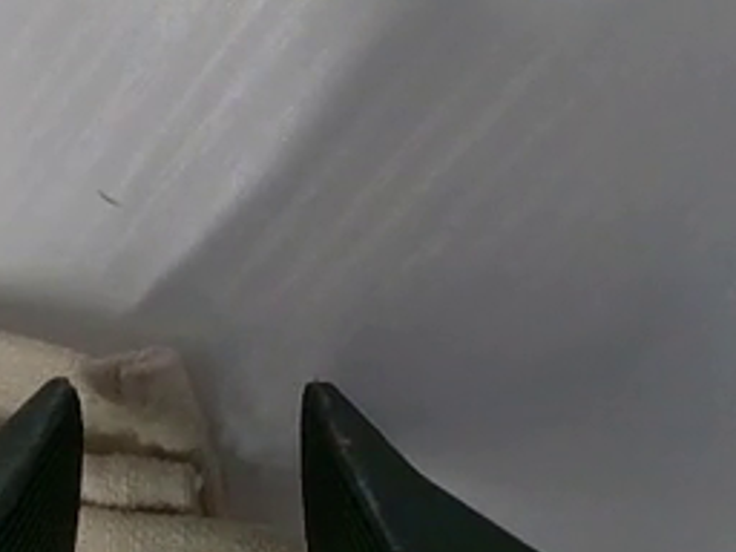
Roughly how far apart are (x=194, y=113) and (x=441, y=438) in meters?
0.052

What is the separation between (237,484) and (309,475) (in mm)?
27

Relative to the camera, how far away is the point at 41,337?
6.27 inches

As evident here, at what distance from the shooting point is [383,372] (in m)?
0.146

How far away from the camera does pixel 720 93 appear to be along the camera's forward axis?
0.410ft

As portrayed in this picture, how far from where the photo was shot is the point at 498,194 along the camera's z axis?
5.31 inches

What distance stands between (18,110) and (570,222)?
74mm

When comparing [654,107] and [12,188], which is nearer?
[654,107]

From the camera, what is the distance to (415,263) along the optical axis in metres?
0.140

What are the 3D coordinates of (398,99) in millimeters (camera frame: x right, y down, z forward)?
(3, -21, 135)

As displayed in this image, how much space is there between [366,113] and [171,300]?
38 millimetres

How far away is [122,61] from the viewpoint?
0.469 feet

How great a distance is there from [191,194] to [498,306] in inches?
1.64

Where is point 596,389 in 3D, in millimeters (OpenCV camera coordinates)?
(27, 13, 139)

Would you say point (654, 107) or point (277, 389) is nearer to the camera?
point (654, 107)

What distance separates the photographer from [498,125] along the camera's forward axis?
13.3cm

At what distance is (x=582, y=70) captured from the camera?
12.8 centimetres

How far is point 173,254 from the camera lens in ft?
0.490

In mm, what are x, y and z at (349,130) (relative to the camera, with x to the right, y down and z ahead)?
(-3, -18, 137)

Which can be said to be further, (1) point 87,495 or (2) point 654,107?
(1) point 87,495
